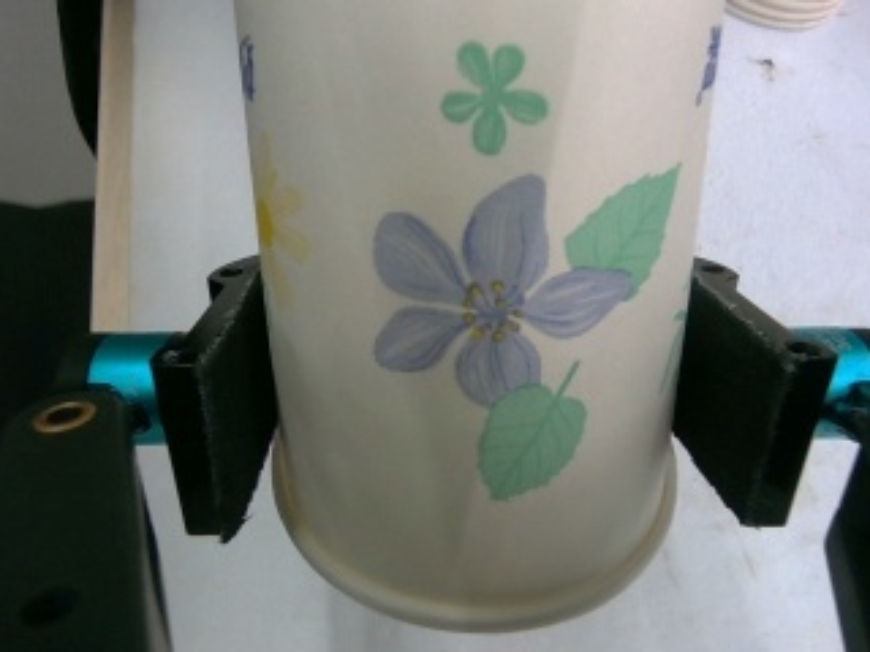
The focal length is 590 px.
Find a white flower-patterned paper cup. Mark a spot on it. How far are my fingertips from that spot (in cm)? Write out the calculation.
Where the fingertips would meet: at (464, 359), depth ~ 11.2 cm
White flower-patterned paper cup: at (479, 129), depth ~ 6.2 cm
Ahead = object depth - fingertip depth = 6.2 - 11.2 = -5.0 cm
Right of the fingertips ~ -0.2 cm
Down from the fingertips ~ -2.7 cm
Straight-line distance = sqrt(ahead**2 + right**2 + down**2) = sqrt((-5.0)**2 + (-0.2)**2 + (-2.7)**2) = 5.7 cm
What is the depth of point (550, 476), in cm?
7.8
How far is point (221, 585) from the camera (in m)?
0.152
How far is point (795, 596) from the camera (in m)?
0.160
